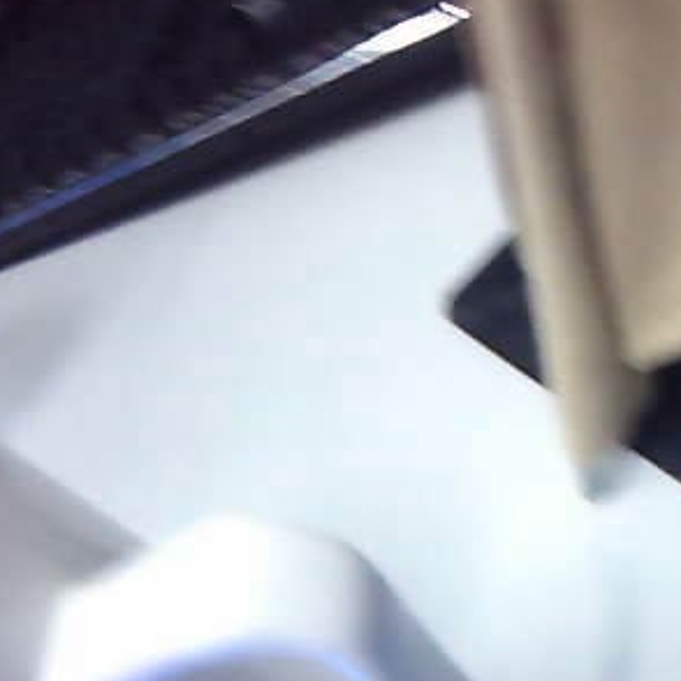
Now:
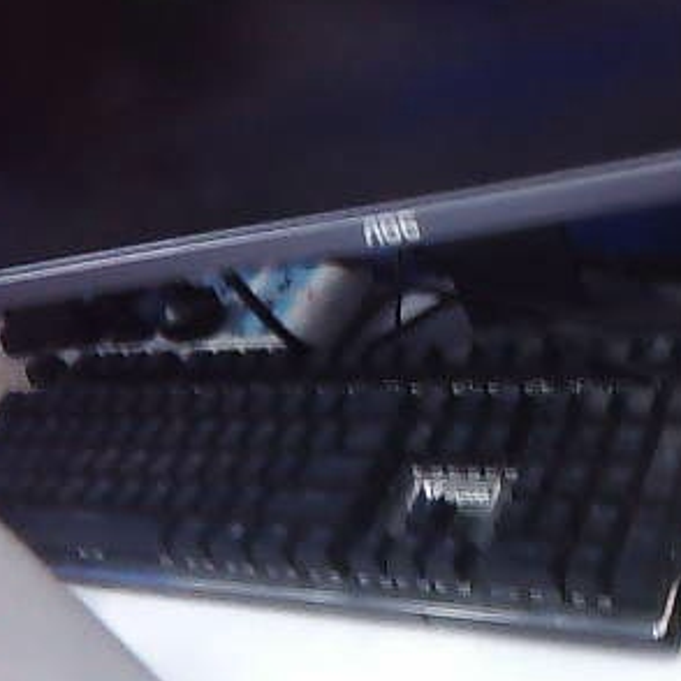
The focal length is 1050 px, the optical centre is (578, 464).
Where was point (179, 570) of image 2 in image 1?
[22, 207]
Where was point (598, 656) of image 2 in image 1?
[429, 109]
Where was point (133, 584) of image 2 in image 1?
out of view
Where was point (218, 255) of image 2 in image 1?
out of view
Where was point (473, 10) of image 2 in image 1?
out of view
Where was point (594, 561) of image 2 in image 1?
out of view
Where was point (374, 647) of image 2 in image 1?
[218, 204]
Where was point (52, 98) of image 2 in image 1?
out of view
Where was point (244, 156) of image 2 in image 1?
out of view
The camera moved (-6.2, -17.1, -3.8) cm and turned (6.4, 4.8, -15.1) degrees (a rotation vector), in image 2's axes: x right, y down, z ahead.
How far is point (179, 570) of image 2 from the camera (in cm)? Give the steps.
In image 1: (22, 207)
Lens distortion: small
Without the rotation = (22, 207) rotated by (-6.4, -4.8, 15.1) degrees = (-3, 170)
Disparity in y = 170 − 570 = -400 px
Pixels from centre = 170 − 464 = -294 px
Depth = (focal length × move down − pixels from centre × move ahead) ÷ disparity = (1050 × (-17.1) − (-294) × (-3.8)) ÷ (-400) = (-17955 − 1117.2) ÷ (-400) = -19072.2 ÷ (-400) = 47.7 cm
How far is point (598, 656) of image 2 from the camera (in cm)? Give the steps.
In image 1: (429, 109)
Lens distortion: small
Without the rotation = (429, 109) rotated by (-6.4, -4.8, 15.1) degrees = (426, 194)
Disparity in y = 194 − 656 = -462 px
Pixels from centre = 194 − 464 = -270 px
Depth = (focal length × move down − pixels from centre × move ahead) ÷ disparity = (1050 × (-17.1) − (-270) × (-3.8)) ÷ (-462) = (-17955 − 1026) ÷ (-462) = -18981 ÷ (-462) = 41.1 cm
